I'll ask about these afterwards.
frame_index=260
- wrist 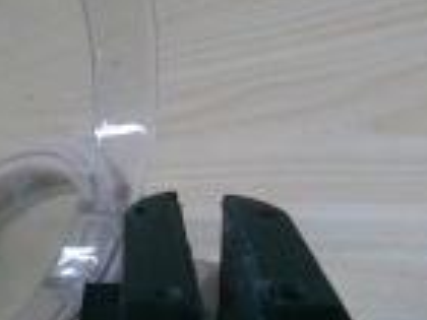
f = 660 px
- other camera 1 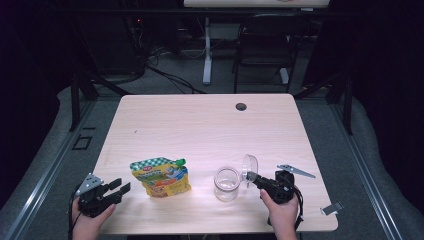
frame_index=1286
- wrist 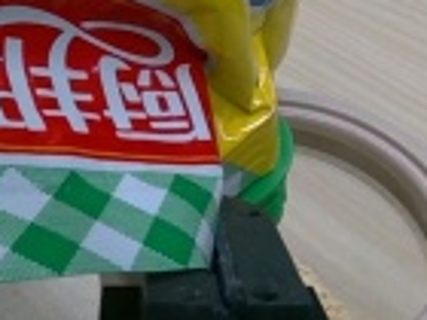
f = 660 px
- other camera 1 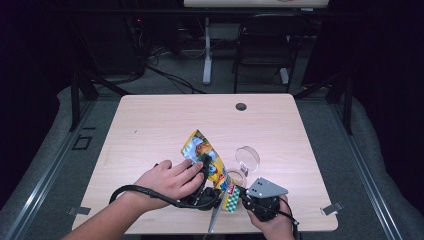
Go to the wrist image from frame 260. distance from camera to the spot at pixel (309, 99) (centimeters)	26.4
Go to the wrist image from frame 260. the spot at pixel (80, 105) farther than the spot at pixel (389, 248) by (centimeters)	14.5
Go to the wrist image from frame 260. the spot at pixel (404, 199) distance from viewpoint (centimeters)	21.3
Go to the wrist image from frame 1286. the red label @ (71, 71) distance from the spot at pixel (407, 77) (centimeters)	26.8
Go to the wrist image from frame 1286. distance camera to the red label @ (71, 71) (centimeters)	9.3
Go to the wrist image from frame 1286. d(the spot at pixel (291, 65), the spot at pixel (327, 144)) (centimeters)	17.2
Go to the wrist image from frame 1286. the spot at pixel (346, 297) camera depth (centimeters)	23.8
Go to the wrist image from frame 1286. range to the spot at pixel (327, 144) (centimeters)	16.3
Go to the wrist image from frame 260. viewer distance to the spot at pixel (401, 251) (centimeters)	20.2
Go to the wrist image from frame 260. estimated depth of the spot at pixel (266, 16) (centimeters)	31.1
